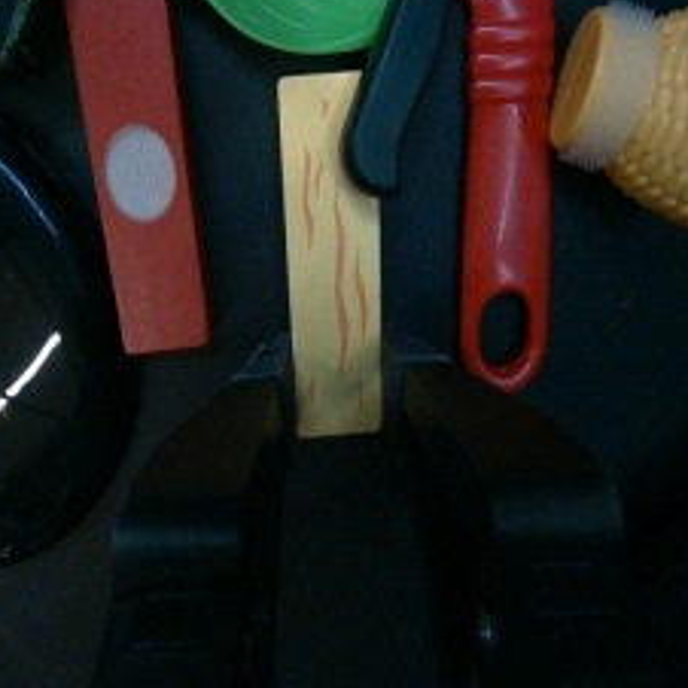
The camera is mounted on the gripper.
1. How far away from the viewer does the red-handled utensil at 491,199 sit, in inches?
4.8 in.
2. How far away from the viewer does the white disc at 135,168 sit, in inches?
4.8 in.
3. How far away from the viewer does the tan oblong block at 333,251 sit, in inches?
4.9 in.
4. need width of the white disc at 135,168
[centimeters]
1.8 cm.
